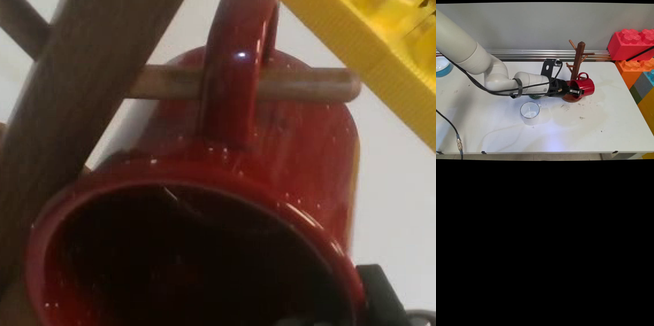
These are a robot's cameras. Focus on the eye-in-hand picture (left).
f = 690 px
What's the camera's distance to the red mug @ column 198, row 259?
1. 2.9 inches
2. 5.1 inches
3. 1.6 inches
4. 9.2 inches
4
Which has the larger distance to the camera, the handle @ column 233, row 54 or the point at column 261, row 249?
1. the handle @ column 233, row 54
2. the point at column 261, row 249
2
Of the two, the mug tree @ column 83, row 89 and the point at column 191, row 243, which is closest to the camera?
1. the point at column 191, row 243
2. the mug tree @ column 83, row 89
2
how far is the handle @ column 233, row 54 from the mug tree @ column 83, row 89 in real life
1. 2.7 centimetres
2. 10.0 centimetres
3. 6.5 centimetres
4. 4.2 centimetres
4
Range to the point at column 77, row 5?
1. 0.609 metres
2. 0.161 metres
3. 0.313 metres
2
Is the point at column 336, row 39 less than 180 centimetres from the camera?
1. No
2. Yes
2
